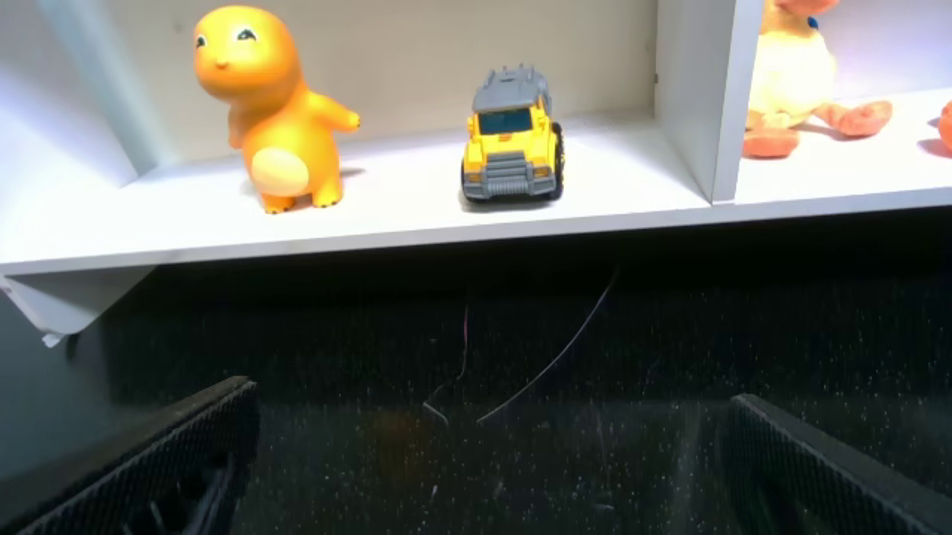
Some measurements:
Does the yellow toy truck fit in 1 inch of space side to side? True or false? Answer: False.
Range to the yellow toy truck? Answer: Approximately 11.1 inches.
